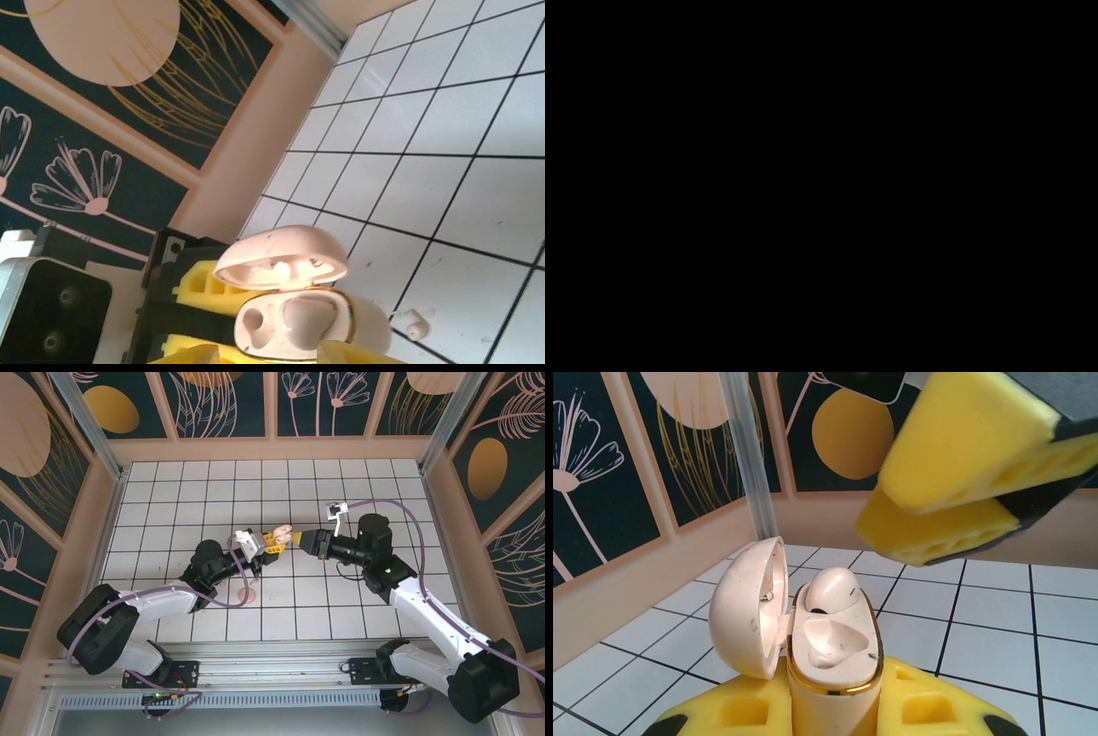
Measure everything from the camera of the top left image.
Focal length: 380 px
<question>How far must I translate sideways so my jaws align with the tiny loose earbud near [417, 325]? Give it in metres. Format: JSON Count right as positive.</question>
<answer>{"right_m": 0.146}</answer>
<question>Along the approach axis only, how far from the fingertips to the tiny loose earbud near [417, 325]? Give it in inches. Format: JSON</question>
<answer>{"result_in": 8.1}</answer>
